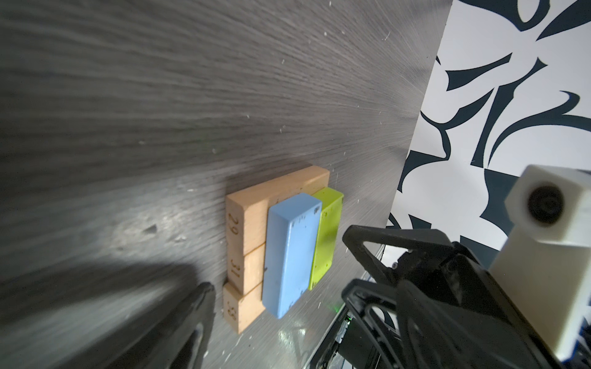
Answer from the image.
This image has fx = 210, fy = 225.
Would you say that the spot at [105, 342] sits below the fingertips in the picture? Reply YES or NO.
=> YES
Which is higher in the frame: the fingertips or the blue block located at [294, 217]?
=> The blue block located at [294, 217]
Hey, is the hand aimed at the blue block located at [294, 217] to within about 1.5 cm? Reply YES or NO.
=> NO
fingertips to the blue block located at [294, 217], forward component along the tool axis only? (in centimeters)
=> Approx. 1.9 cm
